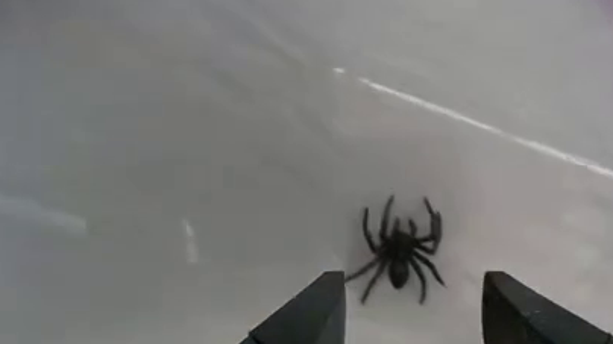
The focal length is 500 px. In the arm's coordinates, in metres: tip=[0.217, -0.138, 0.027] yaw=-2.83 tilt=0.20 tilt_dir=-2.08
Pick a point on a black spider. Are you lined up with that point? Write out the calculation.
Black spider: at (398, 250)
Spot straight below the gripper: (396, 254)
Error right in the picture ≈ 0.000 m
Error up in the picture ≈ 0.001 m
Picture right, in the arm's axes = (cos(yaw), sin(yaw)) = (cos(-2.83), sin(-2.83)) = (-0.952, -0.307)
Picture up, in the arm's axes = (-sin(yaw), cos(yaw)) = (0.307, -0.952)
Move = error right × picture right + error up × picture up = 0.000 × (-0.952, -0.307) + 0.001 × (0.307, -0.952) = (0.000, -0.001) m
New position = tip + move = (0.217, -0.138) + (0.000, -0.001) = (0.217, -0.139) m
Distance to move = √(0.000² + (-0.001)²) = 0.001 m
Lined up (within 0.02 m)? 0.001 < 0.02, so yes
